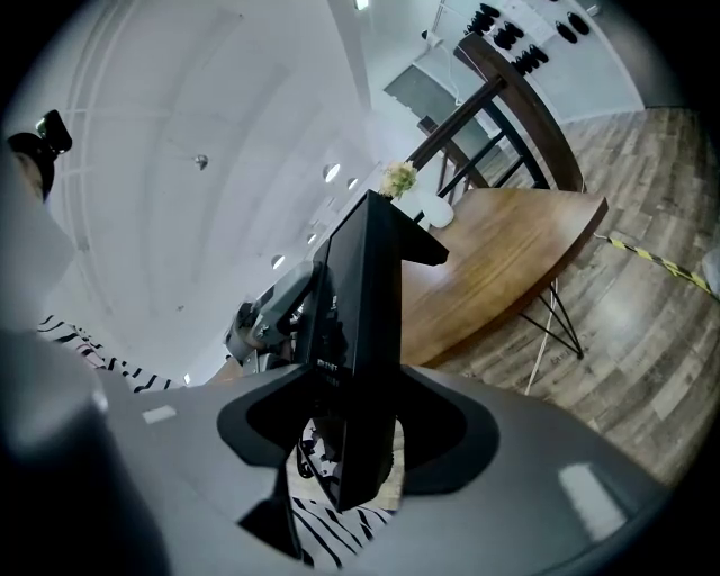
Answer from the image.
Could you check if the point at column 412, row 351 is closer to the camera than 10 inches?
nope
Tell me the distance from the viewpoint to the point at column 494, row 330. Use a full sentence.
Relative to the camera, the point at column 494, row 330 sits at a depth of 11.0 inches.
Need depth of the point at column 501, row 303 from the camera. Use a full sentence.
The distance from the camera to the point at column 501, row 303 is 10.8 inches.
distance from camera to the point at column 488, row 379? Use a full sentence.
In this image, the depth of the point at column 488, row 379 is roughly 31.9 inches.
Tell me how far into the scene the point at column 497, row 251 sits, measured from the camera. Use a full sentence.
The range from the camera to the point at column 497, row 251 is 14.1 inches.
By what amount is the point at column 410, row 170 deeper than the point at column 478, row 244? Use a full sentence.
The difference in camera distance, the point at column 410, row 170 minus the point at column 478, row 244, is 5.6 inches.
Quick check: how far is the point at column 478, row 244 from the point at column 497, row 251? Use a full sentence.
Going straight from the point at column 478, row 244 to the point at column 497, row 251 covers 3.6 inches.
